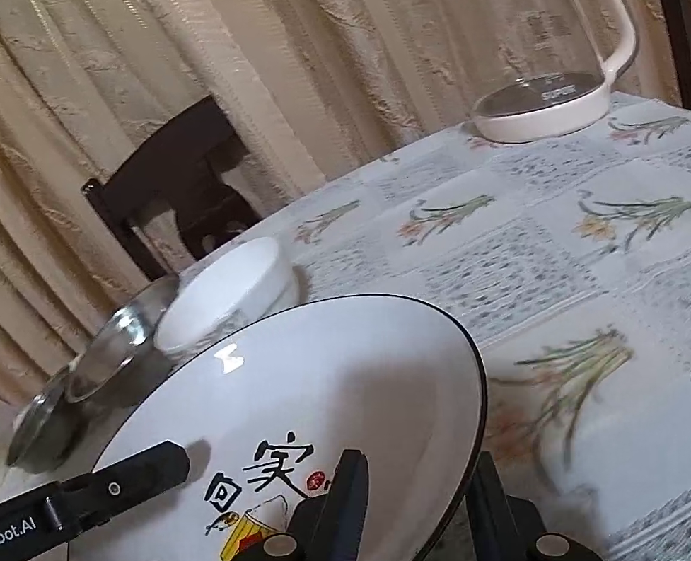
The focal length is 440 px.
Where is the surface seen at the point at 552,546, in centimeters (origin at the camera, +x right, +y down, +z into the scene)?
(3.6, 4.7, 6.1)

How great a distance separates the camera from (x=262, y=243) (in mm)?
335

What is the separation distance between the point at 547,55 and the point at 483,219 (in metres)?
0.253

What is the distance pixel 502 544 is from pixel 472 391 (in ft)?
0.176

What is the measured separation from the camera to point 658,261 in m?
0.184

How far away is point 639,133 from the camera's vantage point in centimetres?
29.5

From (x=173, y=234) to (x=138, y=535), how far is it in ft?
2.651

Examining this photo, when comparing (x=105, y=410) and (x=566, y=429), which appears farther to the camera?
(x=105, y=410)

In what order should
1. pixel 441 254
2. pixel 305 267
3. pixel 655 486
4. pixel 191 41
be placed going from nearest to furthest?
pixel 655 486, pixel 441 254, pixel 305 267, pixel 191 41

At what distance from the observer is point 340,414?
17.3 centimetres

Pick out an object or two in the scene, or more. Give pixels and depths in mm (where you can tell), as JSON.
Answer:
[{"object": "glass kettle", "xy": [537, 56]}, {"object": "white patterned bowl", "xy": [225, 303]}, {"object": "steel bowl", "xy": [134, 326], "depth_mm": 434}, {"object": "plate", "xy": [310, 374], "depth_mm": 197}]

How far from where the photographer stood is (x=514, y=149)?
0.371m

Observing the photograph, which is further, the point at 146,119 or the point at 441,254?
the point at 146,119

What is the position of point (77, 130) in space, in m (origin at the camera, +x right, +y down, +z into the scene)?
(-0.556, -0.324, 0.736)

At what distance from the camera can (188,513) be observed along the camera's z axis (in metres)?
0.163

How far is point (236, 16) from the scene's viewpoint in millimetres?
555

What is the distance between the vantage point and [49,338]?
0.873 metres

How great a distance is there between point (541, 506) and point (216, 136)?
0.754 m
